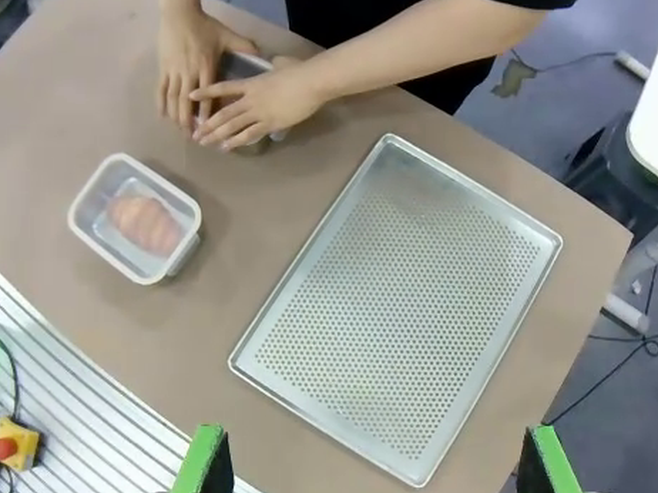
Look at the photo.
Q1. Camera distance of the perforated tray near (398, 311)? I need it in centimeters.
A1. approx. 69.2 centimeters

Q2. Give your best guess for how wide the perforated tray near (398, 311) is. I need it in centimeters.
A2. approx. 31.1 centimeters

